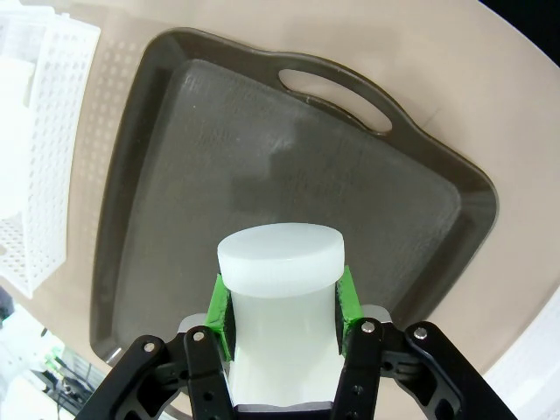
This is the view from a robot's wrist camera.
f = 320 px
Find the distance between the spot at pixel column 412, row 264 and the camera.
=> 241 millimeters
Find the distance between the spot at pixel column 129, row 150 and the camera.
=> 232 millimeters
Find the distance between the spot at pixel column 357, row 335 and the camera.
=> 96 millimeters
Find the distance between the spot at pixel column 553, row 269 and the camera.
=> 217 millimeters
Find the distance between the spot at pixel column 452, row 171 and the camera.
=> 203 millimeters
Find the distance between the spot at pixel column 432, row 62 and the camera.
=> 189 millimeters
